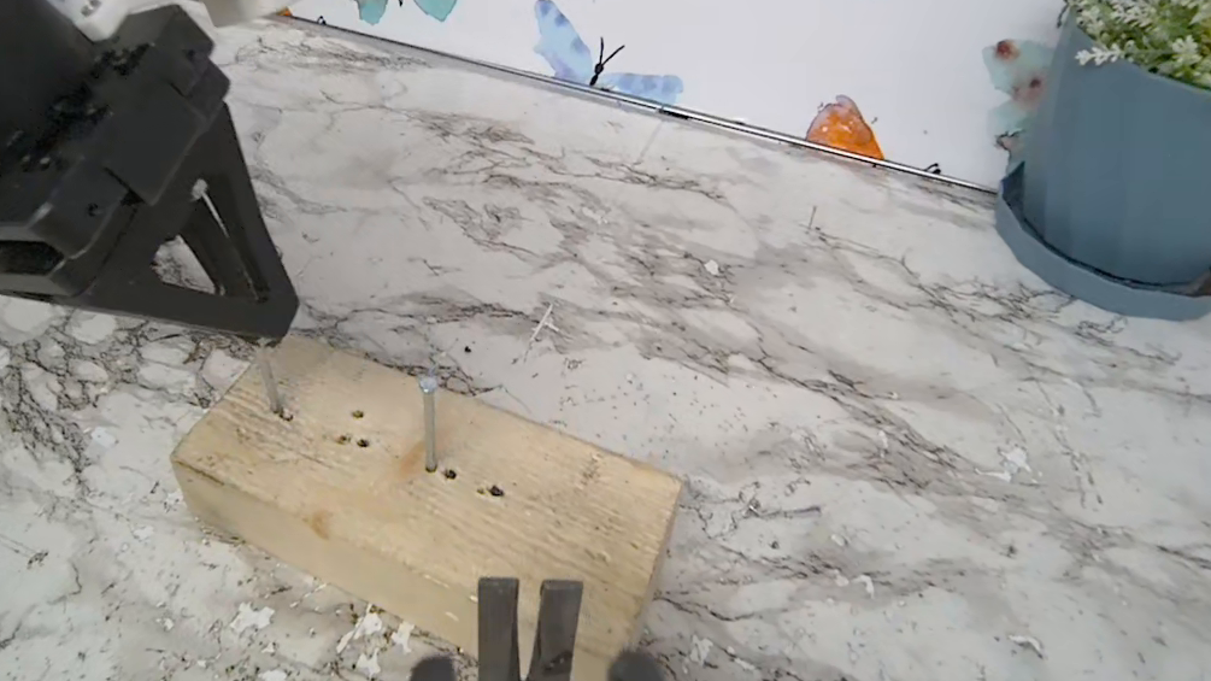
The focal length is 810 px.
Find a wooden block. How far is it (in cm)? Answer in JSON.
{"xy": [318, 485], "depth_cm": 32.7}
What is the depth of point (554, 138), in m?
0.599
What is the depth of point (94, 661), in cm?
31.3
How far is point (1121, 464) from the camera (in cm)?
38.5
